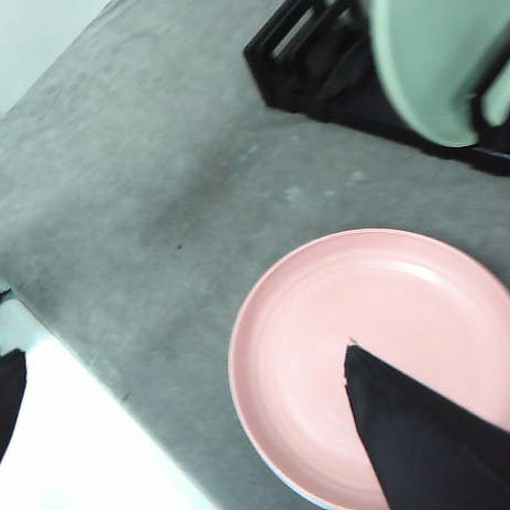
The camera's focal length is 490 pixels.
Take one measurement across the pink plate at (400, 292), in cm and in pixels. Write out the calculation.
Physical span ≈ 20.3 cm
Edges: (244, 428), (508, 293)
Apparent span = √((508 − 244)² + (428 − 293)²) = 297 px
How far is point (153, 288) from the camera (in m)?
0.505
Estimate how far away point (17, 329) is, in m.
0.565
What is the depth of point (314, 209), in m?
0.466
